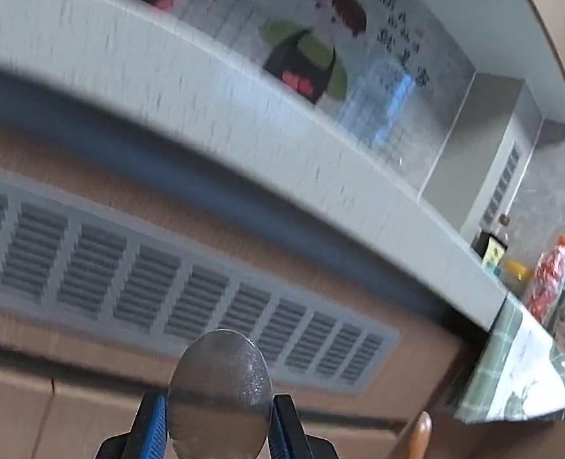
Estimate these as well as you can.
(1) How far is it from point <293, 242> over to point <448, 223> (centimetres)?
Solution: 91.4 cm
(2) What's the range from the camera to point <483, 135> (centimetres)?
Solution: 107.0 cm
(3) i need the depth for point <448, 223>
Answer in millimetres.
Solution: 1065 mm
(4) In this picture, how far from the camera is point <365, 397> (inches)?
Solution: 15.6 in
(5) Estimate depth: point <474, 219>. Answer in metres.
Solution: 1.041 m
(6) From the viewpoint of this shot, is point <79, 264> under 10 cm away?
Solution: no
